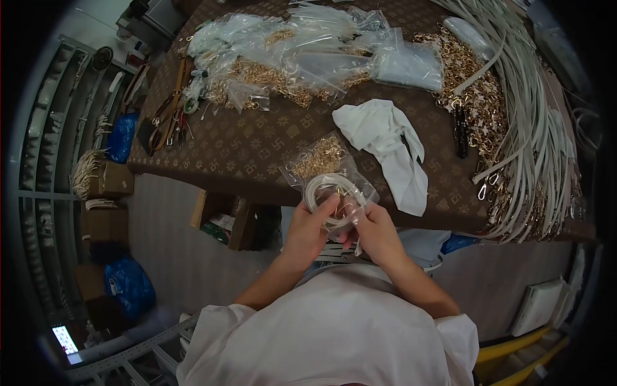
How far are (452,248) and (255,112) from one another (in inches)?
44.85

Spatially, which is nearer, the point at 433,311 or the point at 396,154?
the point at 433,311

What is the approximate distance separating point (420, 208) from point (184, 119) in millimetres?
577

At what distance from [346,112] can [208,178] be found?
320mm

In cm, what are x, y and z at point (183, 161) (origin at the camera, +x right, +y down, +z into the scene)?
(-30.7, -8.0, 41.3)

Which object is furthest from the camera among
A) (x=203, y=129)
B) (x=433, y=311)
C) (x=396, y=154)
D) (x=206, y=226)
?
(x=206, y=226)

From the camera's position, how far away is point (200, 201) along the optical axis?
3.421ft

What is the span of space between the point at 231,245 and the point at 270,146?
78.2 centimetres

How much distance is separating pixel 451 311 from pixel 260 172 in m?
0.42

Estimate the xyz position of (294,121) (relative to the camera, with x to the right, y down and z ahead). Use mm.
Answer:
(-25, -135, 352)

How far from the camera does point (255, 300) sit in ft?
1.03

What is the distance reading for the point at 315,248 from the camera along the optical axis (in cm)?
28.5

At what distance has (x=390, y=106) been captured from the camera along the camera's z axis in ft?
0.97

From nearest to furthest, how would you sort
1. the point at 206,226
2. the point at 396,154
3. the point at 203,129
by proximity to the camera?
the point at 396,154 < the point at 203,129 < the point at 206,226

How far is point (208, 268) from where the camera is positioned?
48.72 inches

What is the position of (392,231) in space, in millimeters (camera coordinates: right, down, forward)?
(111, 49, 240)

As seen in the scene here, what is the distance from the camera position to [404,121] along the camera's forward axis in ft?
0.95

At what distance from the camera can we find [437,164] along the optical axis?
284 millimetres

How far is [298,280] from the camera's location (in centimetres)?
29.3

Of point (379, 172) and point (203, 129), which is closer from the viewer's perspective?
point (379, 172)

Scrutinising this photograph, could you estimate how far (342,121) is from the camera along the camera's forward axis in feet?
0.98

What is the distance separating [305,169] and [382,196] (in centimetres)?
13.7

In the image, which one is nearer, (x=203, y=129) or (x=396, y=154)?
(x=396, y=154)
